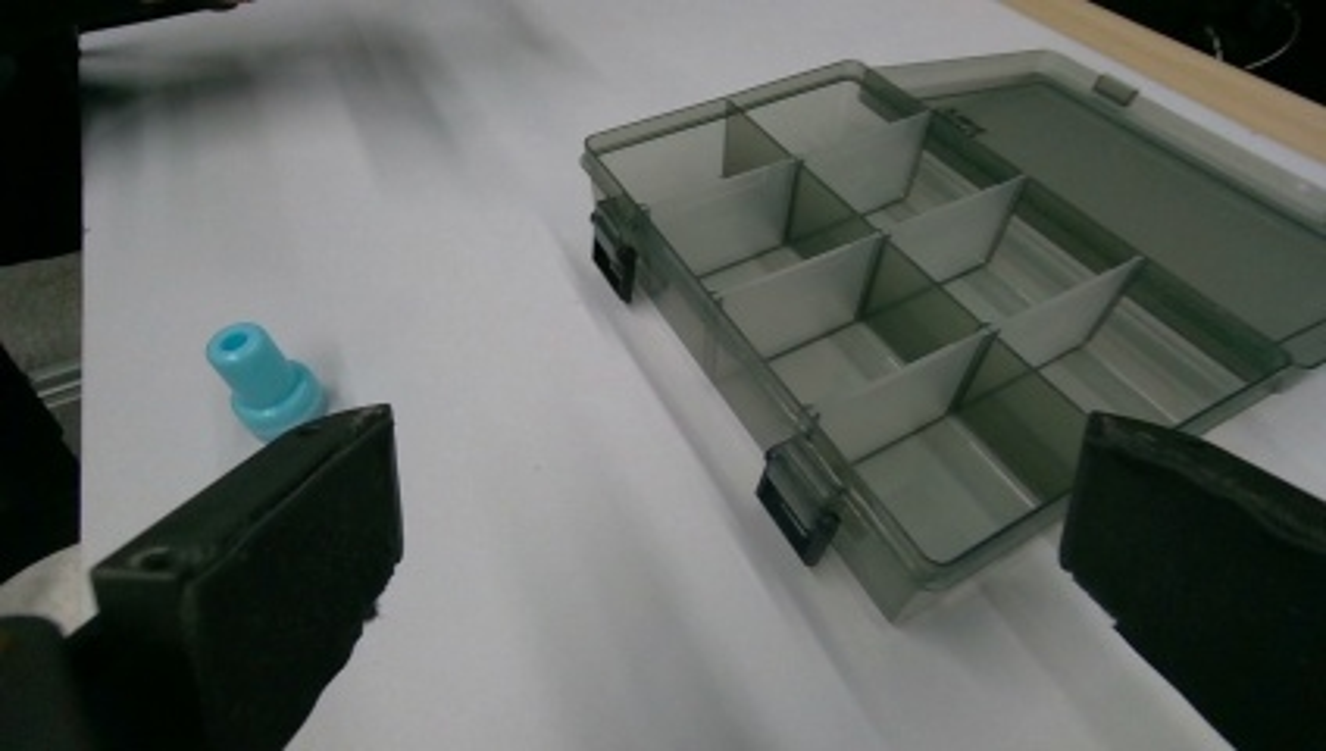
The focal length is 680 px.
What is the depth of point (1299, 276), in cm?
25.5
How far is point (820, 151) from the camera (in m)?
0.25
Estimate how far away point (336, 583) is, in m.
0.07
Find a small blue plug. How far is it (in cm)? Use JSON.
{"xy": [279, 398], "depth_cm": 21.6}
